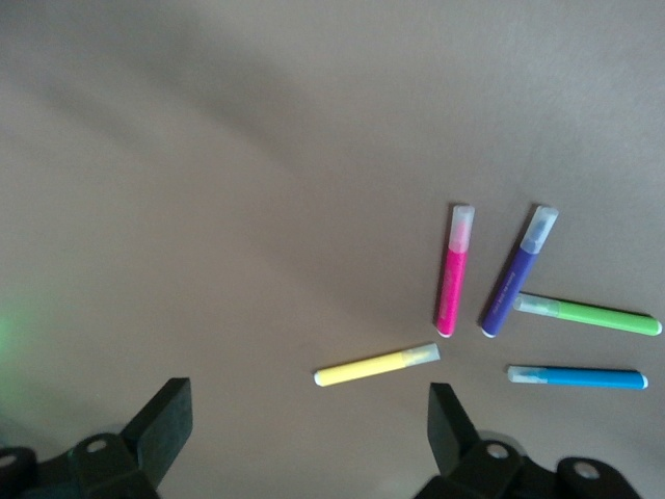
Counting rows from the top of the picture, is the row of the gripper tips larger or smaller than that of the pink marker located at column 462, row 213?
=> larger
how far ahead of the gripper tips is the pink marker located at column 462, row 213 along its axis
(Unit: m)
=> 0.144 m
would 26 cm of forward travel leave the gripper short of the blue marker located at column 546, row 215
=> no
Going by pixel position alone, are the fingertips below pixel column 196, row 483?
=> no
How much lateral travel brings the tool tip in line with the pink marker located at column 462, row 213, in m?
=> right: 0.105 m
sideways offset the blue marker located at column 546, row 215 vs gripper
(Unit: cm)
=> right: 16.6 cm
